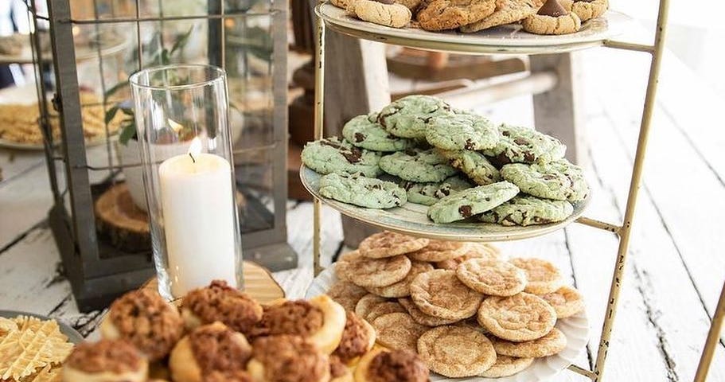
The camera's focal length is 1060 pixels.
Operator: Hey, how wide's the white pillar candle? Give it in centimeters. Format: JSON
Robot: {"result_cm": 6.3}
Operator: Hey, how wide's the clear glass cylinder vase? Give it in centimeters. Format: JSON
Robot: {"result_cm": 8.2}
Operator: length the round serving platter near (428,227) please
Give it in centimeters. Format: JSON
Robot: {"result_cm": 22.5}
